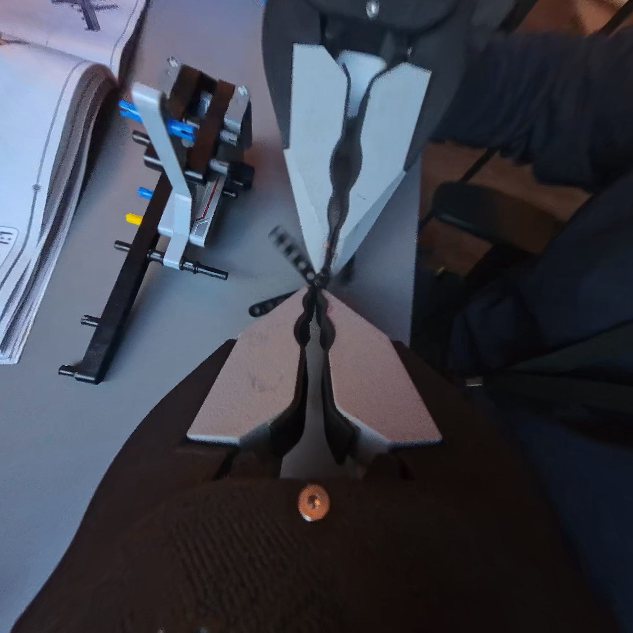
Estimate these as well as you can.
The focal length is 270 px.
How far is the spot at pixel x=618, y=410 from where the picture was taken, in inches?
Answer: Roughly 6.5 inches from the viewpoint.
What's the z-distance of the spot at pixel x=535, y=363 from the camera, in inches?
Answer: The camera is 8.2 inches from the spot at pixel x=535, y=363.
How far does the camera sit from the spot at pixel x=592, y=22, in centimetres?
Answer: It's 295.6 centimetres away.
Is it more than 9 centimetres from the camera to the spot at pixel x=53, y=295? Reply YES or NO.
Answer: YES
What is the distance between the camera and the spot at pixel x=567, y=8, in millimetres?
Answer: The depth is 2969 millimetres.
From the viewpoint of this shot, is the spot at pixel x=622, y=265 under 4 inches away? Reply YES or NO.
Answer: NO
